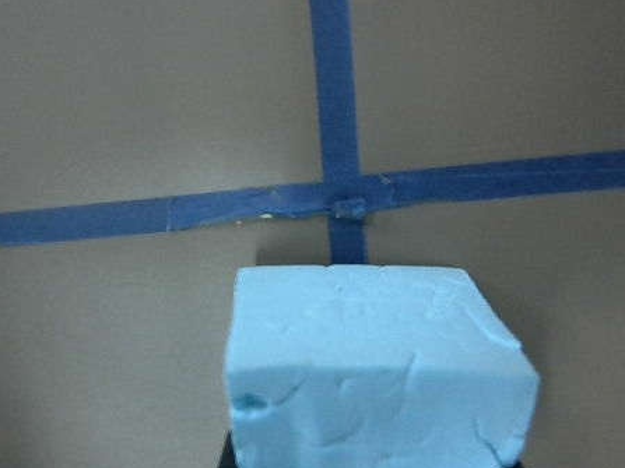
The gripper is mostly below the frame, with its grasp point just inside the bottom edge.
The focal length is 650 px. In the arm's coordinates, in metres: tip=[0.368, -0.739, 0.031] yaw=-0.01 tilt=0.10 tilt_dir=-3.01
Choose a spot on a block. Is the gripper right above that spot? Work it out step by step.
Block: pixel (382, 389)
Going straight down, the gripper lands at: (362, 463)
Gap right in the image: about 0.005 m
Gap up in the image: about 0.030 m
Image right, in the arm's axes = (cos(yaw), sin(yaw)) = (cos(-0.01), sin(-0.01)) = (1.000, -0.010)
Image up, in the arm's axes = (-sin(yaw), cos(yaw)) = (0.010, 1.000)
Move = gap right * image right + gap up * image up = 0.005 * (1.000, -0.010) + 0.030 * (0.010, 1.000) = (0.005, 0.030) m
New position = tip + move = (0.368, -0.739) + (0.005, 0.030) = (0.373, -0.709) m
Distance to move = sqrt(0.005^2 + 0.030^2) = 0.030 m
Lined up (within 0.02 m)? 0.030 >= 0.02, so no
